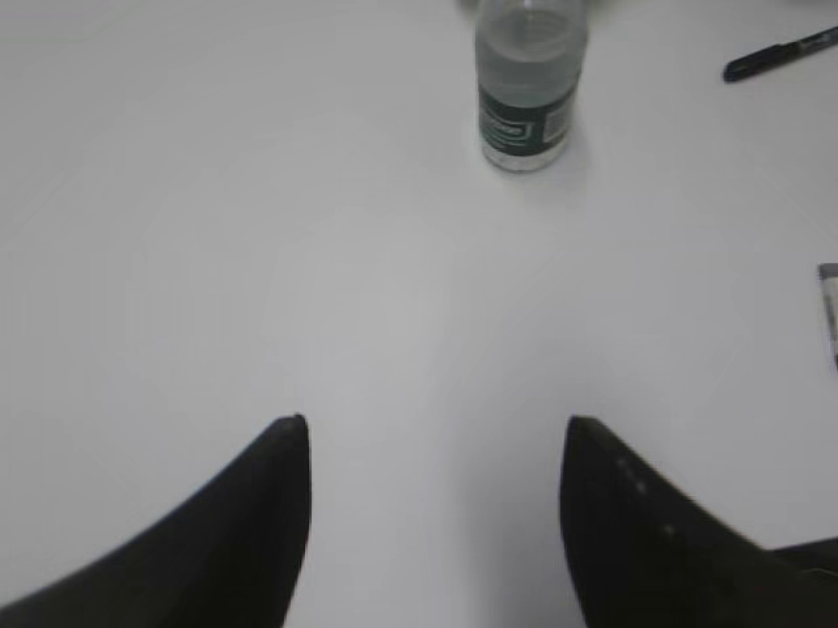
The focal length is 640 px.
Measured in the wrist cam image, the bottle @ (530, 42)'s vertical distance from the end effector's aim line is 8 cm up.
To line up with the pen @ (775, 55), the gripper must shift right.
Only counting the approach direction, the bottle @ (530, 42) is forward of the fingertip plane by 24 cm.
